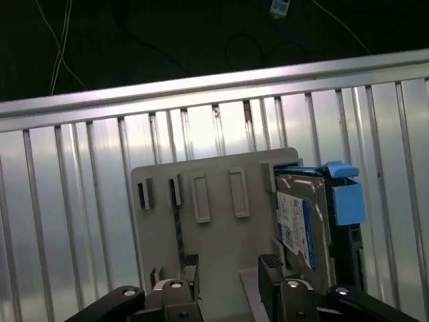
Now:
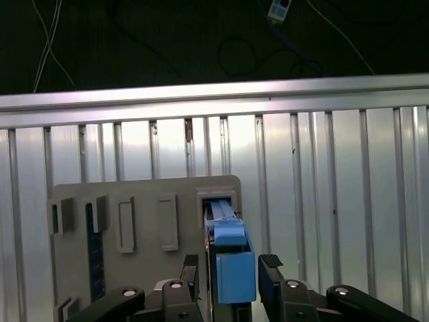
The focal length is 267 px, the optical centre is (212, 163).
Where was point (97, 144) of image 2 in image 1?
[167, 129]
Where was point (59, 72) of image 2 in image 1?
[72, 80]
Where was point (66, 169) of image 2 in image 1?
[140, 153]
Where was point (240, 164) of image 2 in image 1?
[295, 138]
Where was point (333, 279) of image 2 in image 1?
[384, 233]
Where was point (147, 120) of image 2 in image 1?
[210, 104]
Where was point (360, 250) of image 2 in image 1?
[405, 206]
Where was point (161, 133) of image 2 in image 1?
[223, 115]
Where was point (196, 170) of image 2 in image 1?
[256, 146]
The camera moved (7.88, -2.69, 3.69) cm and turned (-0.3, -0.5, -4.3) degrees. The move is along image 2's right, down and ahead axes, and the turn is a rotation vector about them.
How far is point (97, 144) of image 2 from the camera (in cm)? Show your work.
Same point in image 1: (167, 129)
Lens distortion: small
Without the rotation = (167, 129) rotated by (0.3, 0.5, 4.3) degrees = (172, 124)
Disparity in x = 172 - 97 = 75 px
Pixels from centre = 172 - 212 = -40 px
Depth = (focal length × move right - pixels from centre × move ahead) / disparity = (267 × 7.88 - (-40) × 3.69) / 75 = (2103.96 - (-147.6)) / 75 = 2251.56 / 75 = 30.0 cm
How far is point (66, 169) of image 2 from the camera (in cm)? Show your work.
Same point in image 1: (140, 153)
Lens distortion: small
Without the rotation = (140, 153) rotated by (0.3, 0.5, 4.3) degrees = (143, 146)
Disparity in x = 143 - 66 = 77 px
Pixels from centre = 143 - 212 = -69 px
Depth = (focal length × move right - pixels from centre × move ahead) / disparity = (267 × 7.88 - (-69) × 3.69) / 77 = (2103.96 - (-254.61)) / 77 = 2358.57 / 77 = 30.6 cm
